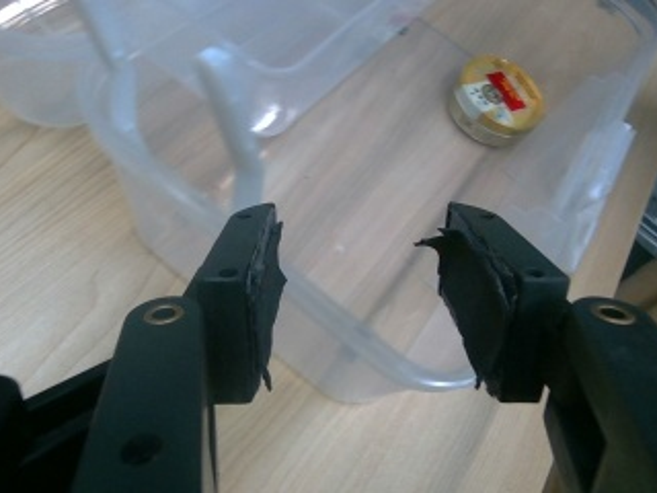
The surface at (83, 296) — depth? That's 8.8 inches.
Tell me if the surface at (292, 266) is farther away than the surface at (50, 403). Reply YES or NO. YES.
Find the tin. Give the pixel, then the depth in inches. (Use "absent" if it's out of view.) (495, 97), 12.7 inches
